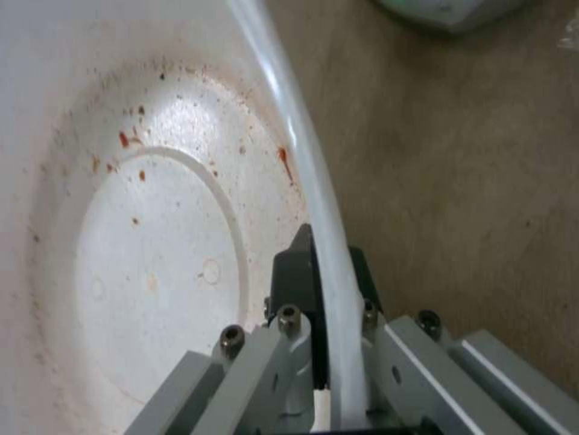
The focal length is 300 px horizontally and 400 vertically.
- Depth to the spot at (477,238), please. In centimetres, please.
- ~75.0 cm
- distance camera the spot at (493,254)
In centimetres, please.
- ~73.8 cm
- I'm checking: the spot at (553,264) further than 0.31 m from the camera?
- yes
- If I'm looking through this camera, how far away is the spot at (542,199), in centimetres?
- ~68.0 cm
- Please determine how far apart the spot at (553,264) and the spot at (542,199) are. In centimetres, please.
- ~12.0 cm
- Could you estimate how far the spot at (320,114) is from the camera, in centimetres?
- ~87.8 cm
